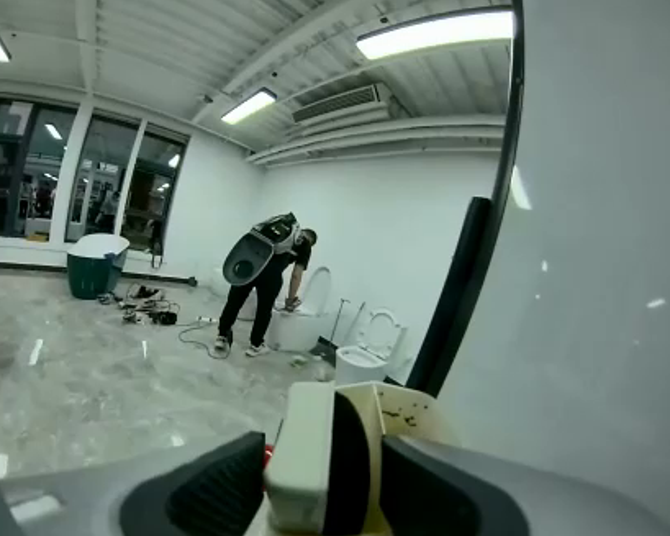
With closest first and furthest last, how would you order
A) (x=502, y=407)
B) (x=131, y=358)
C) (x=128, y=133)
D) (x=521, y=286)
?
1. (x=502, y=407)
2. (x=521, y=286)
3. (x=131, y=358)
4. (x=128, y=133)

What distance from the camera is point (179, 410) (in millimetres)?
1143

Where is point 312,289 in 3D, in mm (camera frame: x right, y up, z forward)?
(-272, -249, 2909)

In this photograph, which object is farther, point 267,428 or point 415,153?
point 415,153

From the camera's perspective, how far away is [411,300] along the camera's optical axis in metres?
2.43

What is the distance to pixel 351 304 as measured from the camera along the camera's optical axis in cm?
287.0

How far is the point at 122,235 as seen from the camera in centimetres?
336.3

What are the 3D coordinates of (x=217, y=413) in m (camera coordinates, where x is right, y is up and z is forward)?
(-0.731, -0.883, 1.245)

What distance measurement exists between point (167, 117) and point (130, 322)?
3496 mm

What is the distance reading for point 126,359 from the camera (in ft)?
4.59

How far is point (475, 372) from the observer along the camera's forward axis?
127 millimetres

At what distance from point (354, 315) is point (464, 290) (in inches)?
106.48

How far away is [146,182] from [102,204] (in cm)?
81.5

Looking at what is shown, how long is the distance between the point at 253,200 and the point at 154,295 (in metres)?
2.71

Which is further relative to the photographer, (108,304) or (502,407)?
(108,304)

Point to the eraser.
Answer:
[321,461]

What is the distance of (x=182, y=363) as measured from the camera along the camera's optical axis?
1656 millimetres

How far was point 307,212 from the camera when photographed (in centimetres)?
367.3
